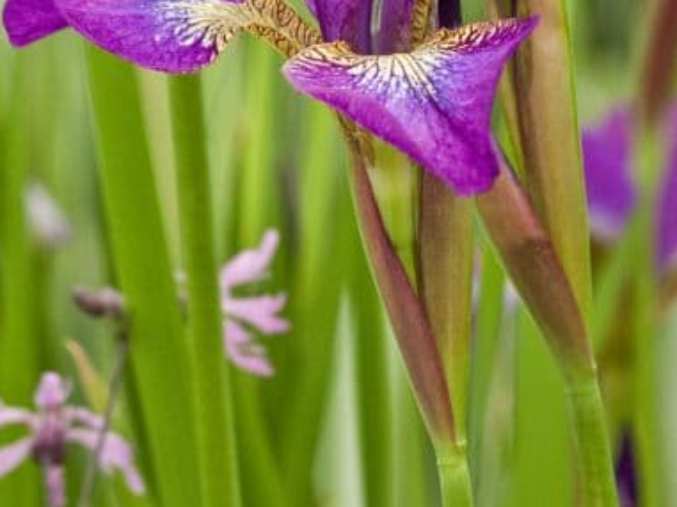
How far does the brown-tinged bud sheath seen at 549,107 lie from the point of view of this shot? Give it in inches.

12.6 in.

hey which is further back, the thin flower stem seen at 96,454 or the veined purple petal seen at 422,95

The thin flower stem.

